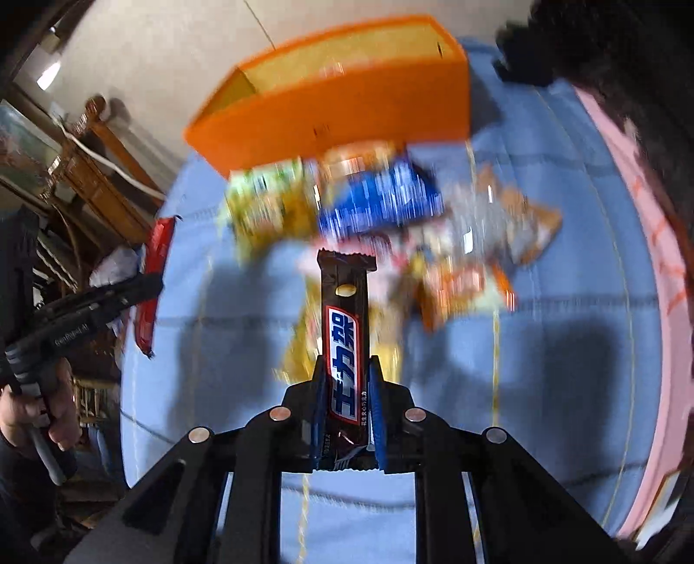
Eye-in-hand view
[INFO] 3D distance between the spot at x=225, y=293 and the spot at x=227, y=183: 0.182 meters
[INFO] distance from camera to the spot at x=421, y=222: 0.197 meters
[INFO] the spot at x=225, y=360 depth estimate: 0.251 meters
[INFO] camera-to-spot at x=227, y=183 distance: 0.343 meters
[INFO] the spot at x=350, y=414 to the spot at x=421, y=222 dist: 0.154 meters
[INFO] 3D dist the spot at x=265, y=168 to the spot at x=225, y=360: 0.236 meters
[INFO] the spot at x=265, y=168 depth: 0.303 meters
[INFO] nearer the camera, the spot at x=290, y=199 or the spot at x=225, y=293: The spot at x=290, y=199
